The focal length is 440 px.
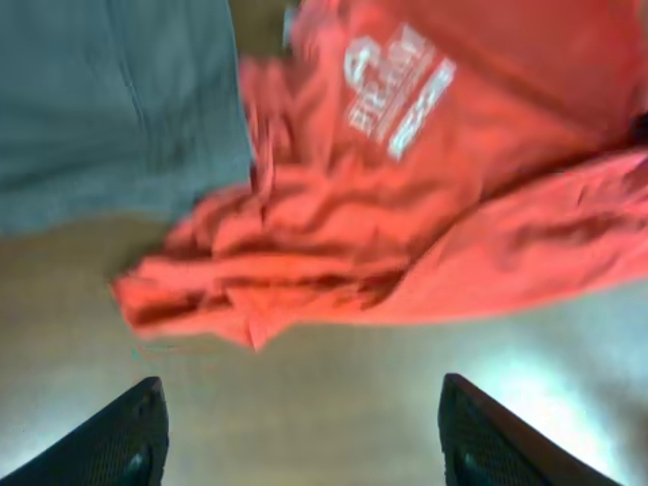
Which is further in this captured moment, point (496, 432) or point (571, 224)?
point (571, 224)

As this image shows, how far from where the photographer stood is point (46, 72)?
36.0cm

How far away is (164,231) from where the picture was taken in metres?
0.40

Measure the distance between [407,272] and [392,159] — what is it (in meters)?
0.11

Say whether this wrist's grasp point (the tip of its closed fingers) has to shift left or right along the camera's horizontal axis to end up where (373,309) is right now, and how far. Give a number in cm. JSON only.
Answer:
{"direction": "right", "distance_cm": 5.1}

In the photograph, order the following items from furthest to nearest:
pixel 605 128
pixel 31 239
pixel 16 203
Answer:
pixel 605 128
pixel 31 239
pixel 16 203

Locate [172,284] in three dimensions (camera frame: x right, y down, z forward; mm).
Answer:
(-137, 37, 390)

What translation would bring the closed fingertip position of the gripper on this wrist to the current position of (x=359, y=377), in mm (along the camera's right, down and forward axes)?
(40, 98, 338)

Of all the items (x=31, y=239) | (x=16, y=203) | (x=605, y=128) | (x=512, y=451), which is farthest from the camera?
(x=605, y=128)

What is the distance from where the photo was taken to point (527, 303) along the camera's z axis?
44.7 cm

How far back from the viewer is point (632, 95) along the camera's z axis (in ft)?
1.46

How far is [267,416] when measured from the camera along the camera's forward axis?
42.5cm

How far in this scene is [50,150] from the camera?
35.5 centimetres

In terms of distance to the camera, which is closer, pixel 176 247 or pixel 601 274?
pixel 176 247

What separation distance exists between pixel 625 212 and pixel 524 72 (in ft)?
0.58

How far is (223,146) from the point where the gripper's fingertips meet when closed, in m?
0.30

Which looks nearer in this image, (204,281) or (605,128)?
(204,281)

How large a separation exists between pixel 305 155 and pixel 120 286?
0.678 feet

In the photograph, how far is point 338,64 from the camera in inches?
16.11

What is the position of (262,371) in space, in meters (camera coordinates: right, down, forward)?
(-0.060, 0.125, 0.422)

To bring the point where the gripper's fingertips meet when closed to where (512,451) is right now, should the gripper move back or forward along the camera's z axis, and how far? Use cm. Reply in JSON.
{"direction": "back", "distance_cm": 3.0}

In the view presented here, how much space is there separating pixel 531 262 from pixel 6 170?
1.594 ft

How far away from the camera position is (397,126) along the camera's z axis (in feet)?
1.38

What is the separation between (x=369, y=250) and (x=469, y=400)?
343 mm

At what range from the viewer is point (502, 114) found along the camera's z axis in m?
0.43

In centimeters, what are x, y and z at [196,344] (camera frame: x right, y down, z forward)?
(-12.2, 9.7, 41.3)

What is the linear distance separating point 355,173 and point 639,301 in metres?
0.33
